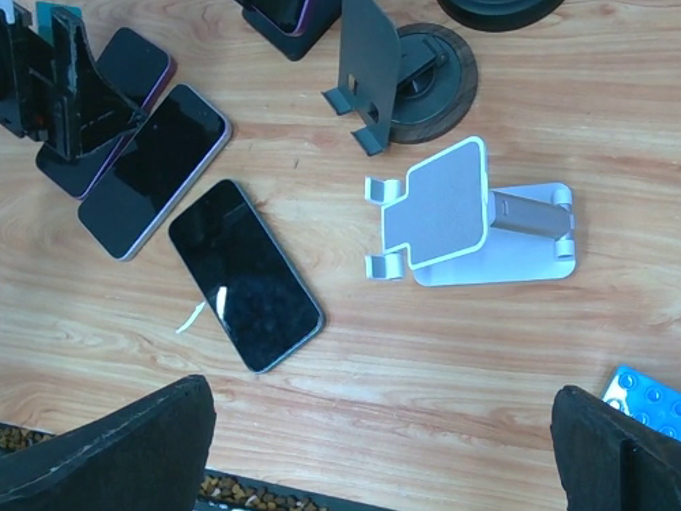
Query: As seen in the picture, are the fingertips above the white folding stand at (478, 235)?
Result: No.
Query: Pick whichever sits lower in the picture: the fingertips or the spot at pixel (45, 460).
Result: The spot at pixel (45, 460) is lower in the picture.
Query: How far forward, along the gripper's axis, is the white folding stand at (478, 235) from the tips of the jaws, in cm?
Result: 15.2 cm along the approach axis.
